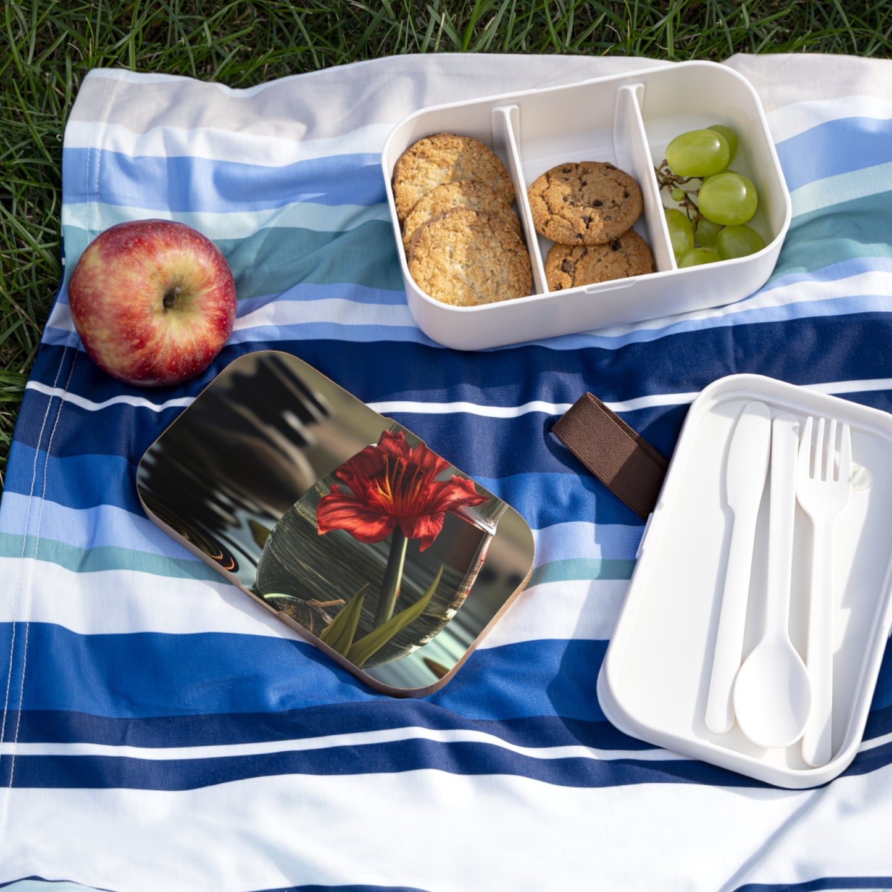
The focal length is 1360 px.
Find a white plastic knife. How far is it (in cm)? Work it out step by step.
Location: (737, 555)
Edges: (719, 731), (757, 402)
Size in pixels = √((757 - 719)² + (731 - 402)²) = 331 px
True size ≈ 14.7 cm
Distance = focal length × true size / size in pixels = 1360 × 14.7 / 331 = 60.4 cm
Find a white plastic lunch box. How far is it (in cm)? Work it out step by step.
Location: (631, 147)
Edges: (402, 262), (770, 140)
Size in pixels = √((770 - 402)² + (262 - 140)²) = 388 px
True size ≈ 18.4 cm
Distance = focal length × true size / size in pixels = 1360 × 18.4 / 388 = 64.5 cm
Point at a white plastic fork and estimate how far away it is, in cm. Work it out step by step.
Location: (823, 514)
Edges: (817, 765), (823, 420)
Size in pixels = √((823 - 817)² + (765 - 420)²) = 345 px
True size ≈ 15.2 cm
Distance = focal length × true size / size in pixels = 1360 × 15.2 / 345 = 59.9 cm
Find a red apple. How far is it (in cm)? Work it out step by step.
Location: (152, 302)
Edges: (104, 232), (202, 371)
Size in pixels = √((202 - 104)² + (371 - 232)²) = 170 px
True size ≈ 7.9 cm
Distance = focal length × true size / size in pixels = 1360 × 7.9 / 170 = 63.2 cm
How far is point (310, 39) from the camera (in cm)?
72.5
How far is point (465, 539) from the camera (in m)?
0.626
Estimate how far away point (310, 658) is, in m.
0.620
